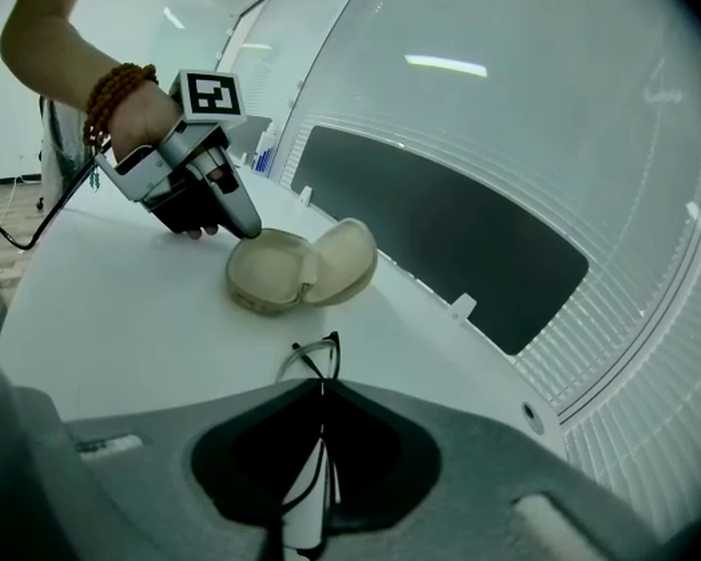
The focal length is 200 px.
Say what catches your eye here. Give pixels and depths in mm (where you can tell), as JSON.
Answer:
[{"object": "white table", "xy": [134, 295]}, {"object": "long dark panel", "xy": [443, 227], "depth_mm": 379}, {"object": "cream glasses case", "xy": [302, 269]}]

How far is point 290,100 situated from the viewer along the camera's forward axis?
635 millimetres

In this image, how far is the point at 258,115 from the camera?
2.540 ft

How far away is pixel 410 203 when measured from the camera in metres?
0.41

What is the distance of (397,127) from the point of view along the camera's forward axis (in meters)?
0.43

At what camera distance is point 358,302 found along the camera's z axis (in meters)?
0.27

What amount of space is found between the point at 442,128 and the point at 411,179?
14.5cm

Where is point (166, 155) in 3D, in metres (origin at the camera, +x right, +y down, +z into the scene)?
(-0.157, -0.111, 0.115)

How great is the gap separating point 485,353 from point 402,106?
0.58 metres

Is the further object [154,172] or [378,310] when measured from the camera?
[378,310]

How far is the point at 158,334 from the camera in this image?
105mm

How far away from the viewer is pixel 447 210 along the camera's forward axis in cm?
37.0

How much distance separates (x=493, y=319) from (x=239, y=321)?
16.11 inches

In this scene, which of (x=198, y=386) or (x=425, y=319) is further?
(x=425, y=319)

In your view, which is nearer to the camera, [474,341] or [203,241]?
[203,241]

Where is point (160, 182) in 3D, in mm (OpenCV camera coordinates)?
(-173, -93, 127)

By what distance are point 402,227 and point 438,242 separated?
0.09 metres

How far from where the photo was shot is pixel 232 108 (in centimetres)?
13.8
